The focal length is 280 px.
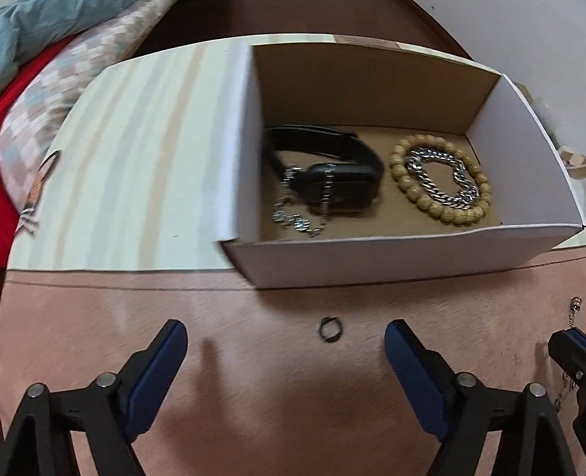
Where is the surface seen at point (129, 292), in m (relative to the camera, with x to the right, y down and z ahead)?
(-0.100, 0.033, 0.147)

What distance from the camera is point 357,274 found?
12.5 centimetres

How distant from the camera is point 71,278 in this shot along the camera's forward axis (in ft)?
0.49

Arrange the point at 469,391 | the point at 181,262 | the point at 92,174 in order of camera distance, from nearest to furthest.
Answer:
the point at 469,391 < the point at 181,262 < the point at 92,174

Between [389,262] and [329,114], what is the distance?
11.9cm

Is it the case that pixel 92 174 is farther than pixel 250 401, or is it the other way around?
pixel 92 174

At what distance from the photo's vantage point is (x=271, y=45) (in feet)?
0.42

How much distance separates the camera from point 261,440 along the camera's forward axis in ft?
0.38

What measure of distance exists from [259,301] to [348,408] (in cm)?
7.5

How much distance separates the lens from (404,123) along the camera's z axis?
185 mm

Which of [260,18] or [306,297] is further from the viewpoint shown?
[260,18]

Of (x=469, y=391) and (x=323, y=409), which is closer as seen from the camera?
(x=469, y=391)

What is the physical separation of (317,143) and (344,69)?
0.170 feet

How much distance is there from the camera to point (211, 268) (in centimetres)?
15.3

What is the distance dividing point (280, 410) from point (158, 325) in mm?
82

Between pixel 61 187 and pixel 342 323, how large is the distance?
0.823 feet

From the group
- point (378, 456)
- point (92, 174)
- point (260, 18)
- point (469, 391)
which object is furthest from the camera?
point (260, 18)

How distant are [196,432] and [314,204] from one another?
145 millimetres

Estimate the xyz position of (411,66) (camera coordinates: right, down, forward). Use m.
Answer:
(0.074, -0.108, 0.139)

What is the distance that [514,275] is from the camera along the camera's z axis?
14.9 centimetres

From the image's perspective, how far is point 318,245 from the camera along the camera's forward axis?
86mm

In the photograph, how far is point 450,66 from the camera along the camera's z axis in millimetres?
134

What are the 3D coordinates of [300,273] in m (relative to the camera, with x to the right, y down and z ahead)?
(0.003, 0.015, 0.120)
